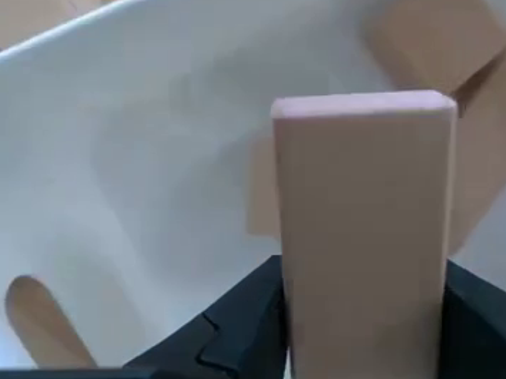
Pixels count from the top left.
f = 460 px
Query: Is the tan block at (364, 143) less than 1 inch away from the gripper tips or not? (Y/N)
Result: N.
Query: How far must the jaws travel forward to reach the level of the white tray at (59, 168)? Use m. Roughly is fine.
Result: 0.06 metres.
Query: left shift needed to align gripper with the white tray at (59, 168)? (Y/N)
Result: Y.
